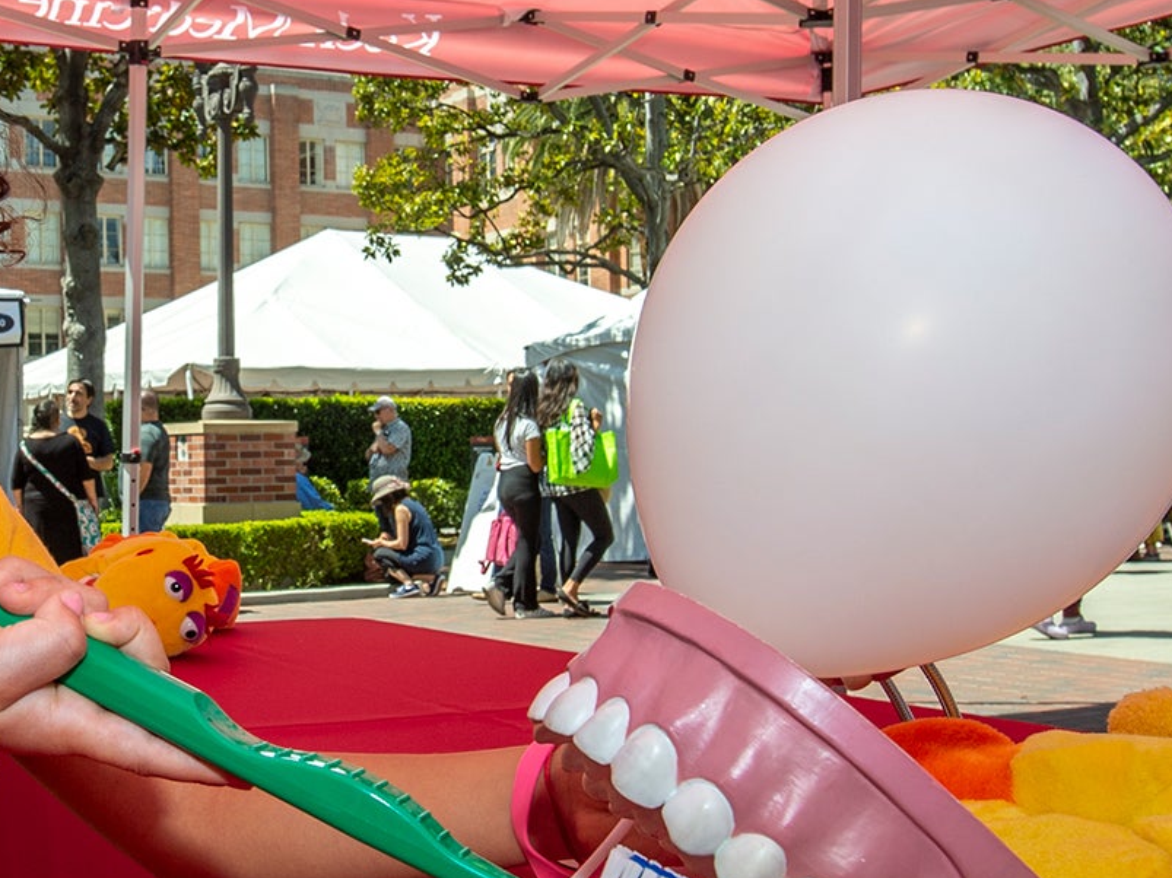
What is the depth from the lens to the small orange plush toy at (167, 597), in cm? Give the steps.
Edge pixels: (109, 536), (228, 628)
Physical size parallel to the image plane ≈ 30.9 cm
Apparent size = √((228 − 109)² + (628 − 536)²) = 150 px
Focal length ≈ 1570 px
Depth = focal length × physical size / apparent size = 1570 × 30.9 / 150 = 323.4 cm
